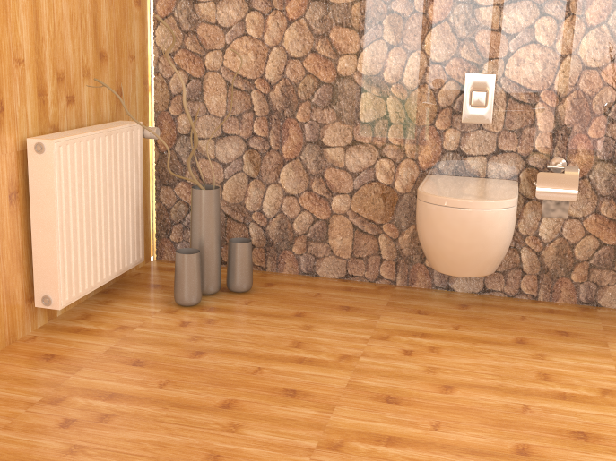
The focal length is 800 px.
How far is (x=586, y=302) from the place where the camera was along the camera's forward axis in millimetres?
3317

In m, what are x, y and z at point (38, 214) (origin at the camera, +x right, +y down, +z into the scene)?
(-0.93, -0.06, 2.70)

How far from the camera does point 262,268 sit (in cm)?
364

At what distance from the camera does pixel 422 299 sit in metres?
3.35

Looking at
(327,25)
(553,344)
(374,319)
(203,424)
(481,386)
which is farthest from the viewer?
(327,25)

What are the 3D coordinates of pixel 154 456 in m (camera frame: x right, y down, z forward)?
(-0.39, 0.58, 2.02)

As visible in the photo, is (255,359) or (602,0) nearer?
(255,359)

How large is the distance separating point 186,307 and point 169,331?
0.89 feet

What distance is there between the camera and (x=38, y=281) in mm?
2763

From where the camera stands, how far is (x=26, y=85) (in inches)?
105

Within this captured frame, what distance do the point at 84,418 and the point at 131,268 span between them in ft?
3.77

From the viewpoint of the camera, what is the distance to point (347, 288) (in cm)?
346

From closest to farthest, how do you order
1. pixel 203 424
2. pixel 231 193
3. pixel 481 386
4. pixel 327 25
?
pixel 203 424 → pixel 481 386 → pixel 327 25 → pixel 231 193

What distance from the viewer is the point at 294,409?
7.59 feet

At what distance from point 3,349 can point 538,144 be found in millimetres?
2170

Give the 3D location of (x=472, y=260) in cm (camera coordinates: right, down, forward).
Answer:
(61, 11, 298)

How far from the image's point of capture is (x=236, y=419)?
2239mm

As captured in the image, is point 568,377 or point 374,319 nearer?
point 568,377

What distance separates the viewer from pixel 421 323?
10.1 ft

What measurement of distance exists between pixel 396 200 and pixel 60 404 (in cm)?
170

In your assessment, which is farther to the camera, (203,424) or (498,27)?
(498,27)

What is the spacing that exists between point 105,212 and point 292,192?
34.4 inches

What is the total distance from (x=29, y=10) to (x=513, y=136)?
74.8 inches
